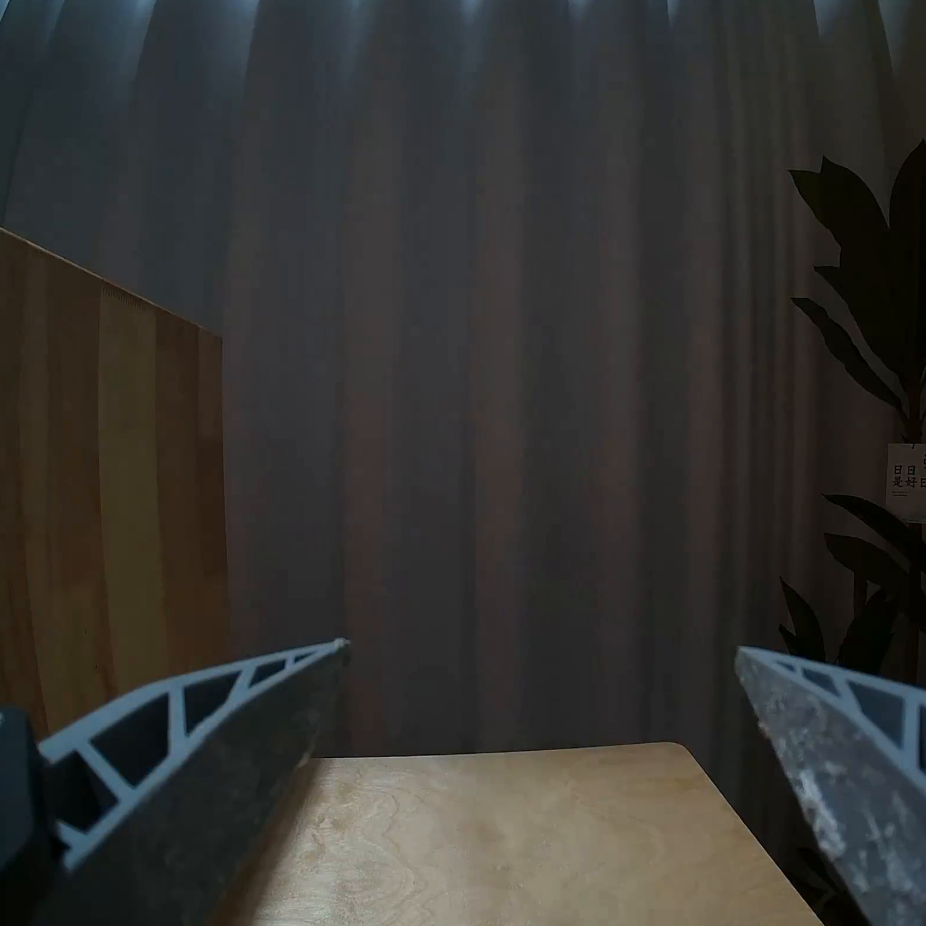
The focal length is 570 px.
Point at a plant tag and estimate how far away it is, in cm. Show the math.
Position in the image: (909, 460)
Opposite edges: (910, 522), (912, 443)
Apparent size = √((912 − 910)² + (522 − 443)²) = 79 px
Physical size ≈ 12.5 cm
Depth = focal length × physical size ÷ apparent size = 570 × 12.5 ÷ 79 = 90.2 cm
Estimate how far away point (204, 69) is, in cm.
95.7
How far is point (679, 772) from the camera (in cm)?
50.2
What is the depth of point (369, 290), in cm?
100.6
